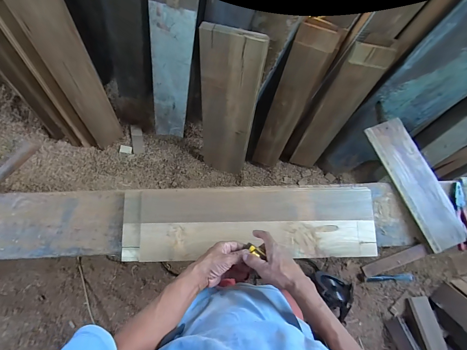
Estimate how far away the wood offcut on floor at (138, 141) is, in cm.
112.0
